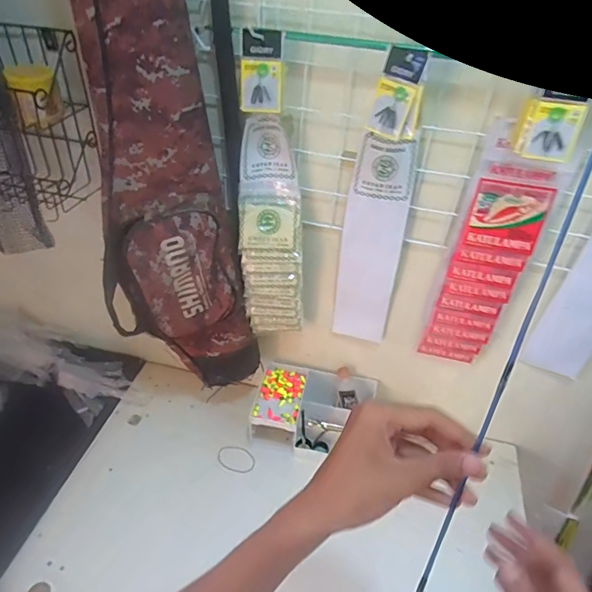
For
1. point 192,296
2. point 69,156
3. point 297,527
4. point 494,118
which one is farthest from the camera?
point 69,156

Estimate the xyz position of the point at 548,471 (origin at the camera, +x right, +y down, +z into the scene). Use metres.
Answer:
(0.524, 0.365, 0.958)

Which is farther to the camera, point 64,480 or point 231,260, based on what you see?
point 64,480

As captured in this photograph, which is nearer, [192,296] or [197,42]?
[197,42]

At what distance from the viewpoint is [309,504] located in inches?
12.71

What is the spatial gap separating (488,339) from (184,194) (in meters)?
0.545

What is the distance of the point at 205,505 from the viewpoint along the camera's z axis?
0.825m

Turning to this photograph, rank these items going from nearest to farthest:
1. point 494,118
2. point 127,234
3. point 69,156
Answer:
point 494,118
point 127,234
point 69,156

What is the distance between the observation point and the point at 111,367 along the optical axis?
39.58 inches

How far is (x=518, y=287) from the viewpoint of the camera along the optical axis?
723 mm

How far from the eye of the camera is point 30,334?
0.994 metres

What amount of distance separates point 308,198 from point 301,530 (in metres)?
0.514

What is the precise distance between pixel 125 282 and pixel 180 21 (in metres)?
0.372

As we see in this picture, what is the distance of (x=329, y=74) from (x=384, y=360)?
1.722 feet

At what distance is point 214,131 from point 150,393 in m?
0.580

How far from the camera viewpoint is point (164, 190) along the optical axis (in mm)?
646

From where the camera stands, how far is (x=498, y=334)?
78.6 centimetres

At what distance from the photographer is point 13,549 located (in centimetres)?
73.4

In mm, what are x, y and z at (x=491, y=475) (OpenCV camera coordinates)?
(379, 347, 893)

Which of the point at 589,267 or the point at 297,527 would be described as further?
the point at 589,267

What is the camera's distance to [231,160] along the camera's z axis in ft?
2.258

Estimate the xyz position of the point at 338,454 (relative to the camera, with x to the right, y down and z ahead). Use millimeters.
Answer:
(31, 114, 333)

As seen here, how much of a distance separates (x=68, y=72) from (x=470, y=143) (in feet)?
1.954
